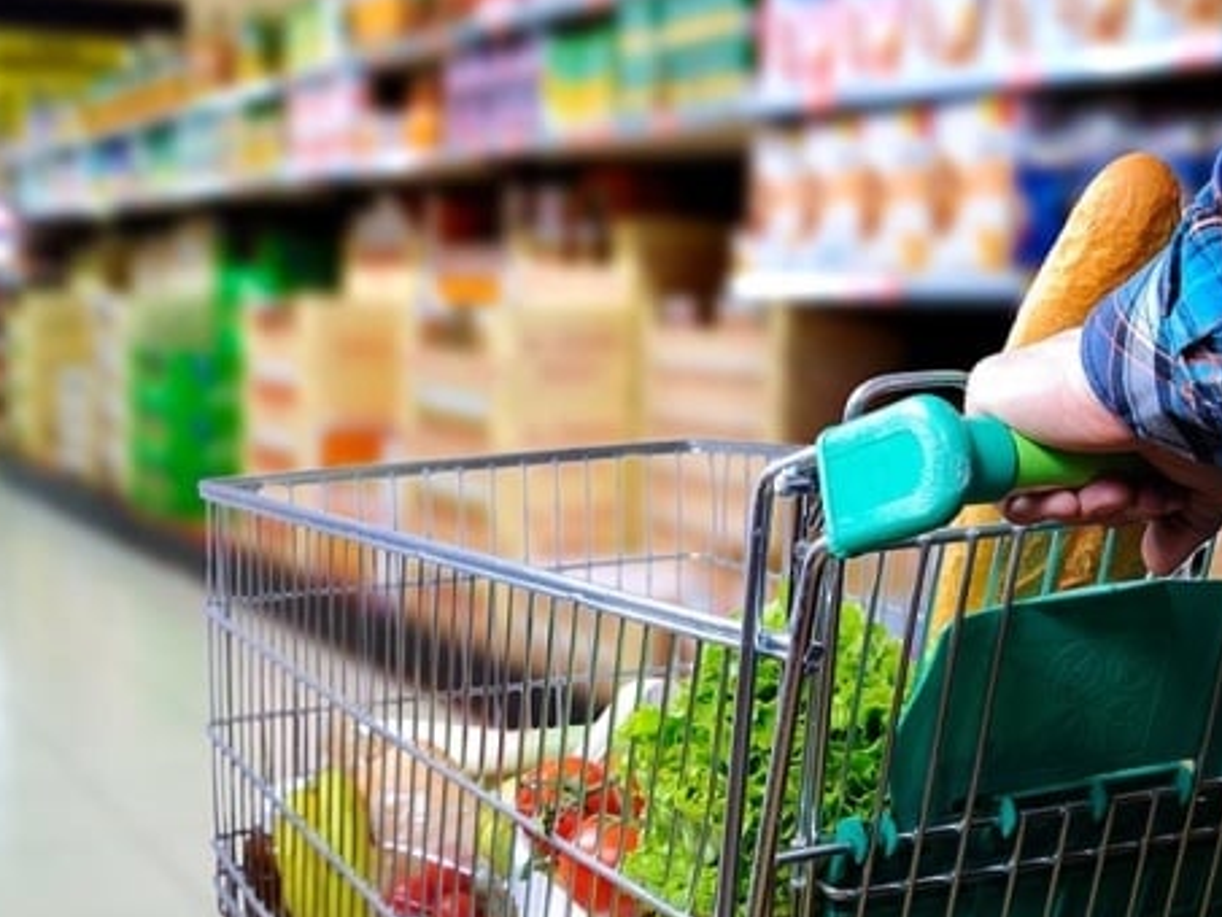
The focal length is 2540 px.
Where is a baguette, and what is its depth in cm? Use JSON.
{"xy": [1056, 308], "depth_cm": 191.4}
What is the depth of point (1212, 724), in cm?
181.4
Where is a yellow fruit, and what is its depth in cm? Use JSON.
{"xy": [322, 880], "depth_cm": 223.6}
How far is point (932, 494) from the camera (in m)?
1.569
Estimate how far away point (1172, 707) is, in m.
1.798
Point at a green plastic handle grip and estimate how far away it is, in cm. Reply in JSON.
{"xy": [945, 470], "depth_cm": 157.1}
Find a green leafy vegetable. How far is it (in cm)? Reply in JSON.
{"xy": [705, 767], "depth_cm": 191.0}
